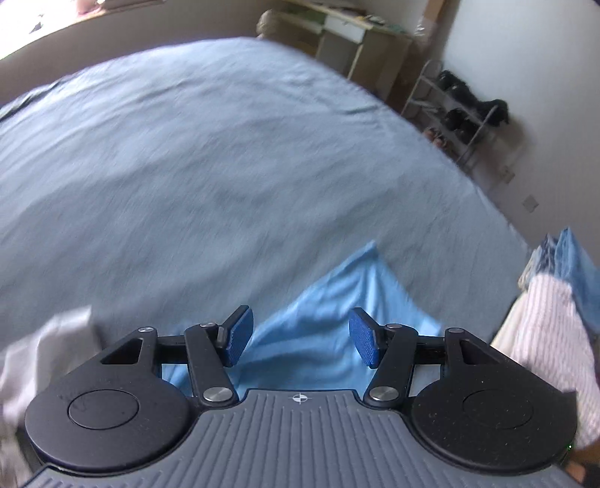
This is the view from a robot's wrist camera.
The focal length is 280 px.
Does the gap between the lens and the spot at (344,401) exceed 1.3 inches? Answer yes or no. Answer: Yes.
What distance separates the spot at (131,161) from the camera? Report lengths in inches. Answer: 16.4 inches.
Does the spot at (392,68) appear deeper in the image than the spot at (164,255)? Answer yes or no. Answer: Yes.
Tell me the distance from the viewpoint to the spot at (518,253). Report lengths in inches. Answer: 21.3 inches.
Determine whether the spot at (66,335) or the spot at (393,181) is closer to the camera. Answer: The spot at (66,335).
